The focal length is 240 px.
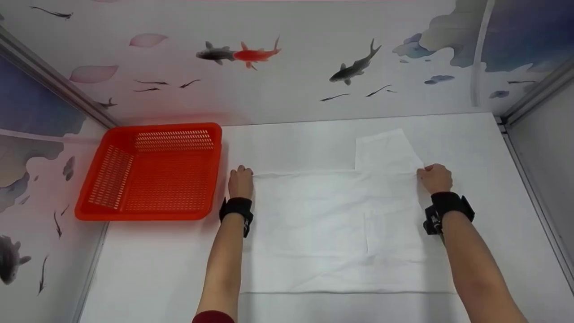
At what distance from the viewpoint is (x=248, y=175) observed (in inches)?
23.53

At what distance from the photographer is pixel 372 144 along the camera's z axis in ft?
2.257

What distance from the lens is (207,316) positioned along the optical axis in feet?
1.027

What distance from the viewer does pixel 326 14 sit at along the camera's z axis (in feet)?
1.687

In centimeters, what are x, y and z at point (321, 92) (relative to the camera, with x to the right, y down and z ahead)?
(10.6, -18.7, 64.6)

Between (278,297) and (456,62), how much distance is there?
0.679 m

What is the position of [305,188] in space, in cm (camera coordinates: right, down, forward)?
(6.3, 7.5, 65.3)

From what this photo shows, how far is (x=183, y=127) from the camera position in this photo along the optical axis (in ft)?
2.191

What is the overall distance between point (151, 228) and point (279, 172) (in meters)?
0.391

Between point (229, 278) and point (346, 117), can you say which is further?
point (346, 117)

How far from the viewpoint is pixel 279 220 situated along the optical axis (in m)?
0.625

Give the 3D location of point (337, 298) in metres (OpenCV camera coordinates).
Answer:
(0.122, 0.309, 0.535)

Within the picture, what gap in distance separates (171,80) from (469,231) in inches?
28.19

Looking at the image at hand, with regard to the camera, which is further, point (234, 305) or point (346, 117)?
point (346, 117)

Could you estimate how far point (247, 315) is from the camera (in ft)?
1.806

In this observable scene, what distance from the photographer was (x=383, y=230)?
581mm

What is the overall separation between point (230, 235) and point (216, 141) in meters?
0.288

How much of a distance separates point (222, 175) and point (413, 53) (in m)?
0.568

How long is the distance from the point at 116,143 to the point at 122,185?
12.5 centimetres

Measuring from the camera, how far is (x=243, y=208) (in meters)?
0.524
